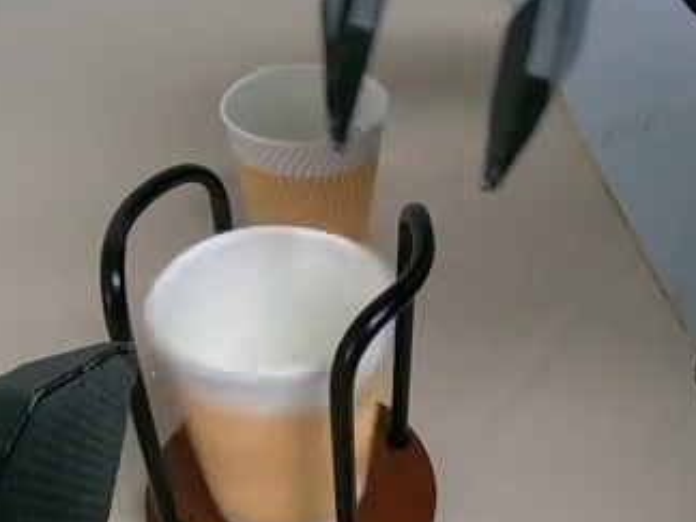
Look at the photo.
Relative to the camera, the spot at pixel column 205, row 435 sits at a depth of 10.3in.
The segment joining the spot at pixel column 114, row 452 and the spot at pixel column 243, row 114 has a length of 11.8in.
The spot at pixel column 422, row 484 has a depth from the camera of 12.1in.
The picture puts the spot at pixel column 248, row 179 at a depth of 14.7in.
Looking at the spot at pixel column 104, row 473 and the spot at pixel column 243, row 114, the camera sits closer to the spot at pixel column 104, row 473.
